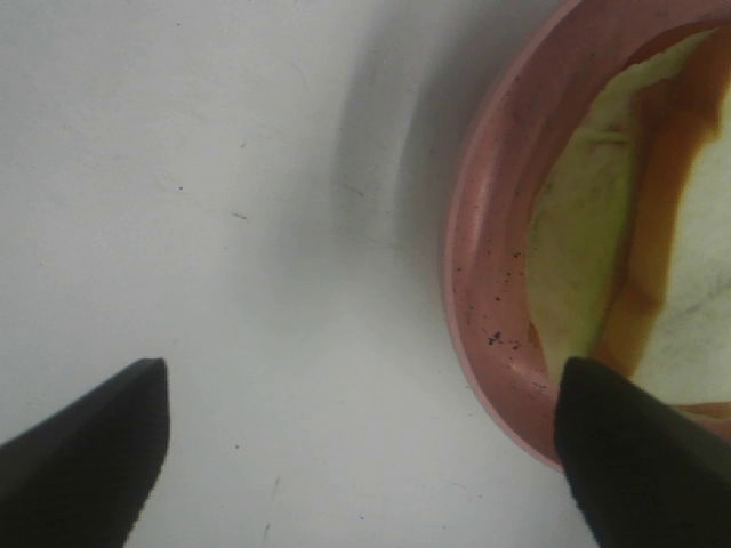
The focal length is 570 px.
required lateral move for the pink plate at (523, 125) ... right
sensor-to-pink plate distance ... 210 millimeters
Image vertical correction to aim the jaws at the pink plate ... up
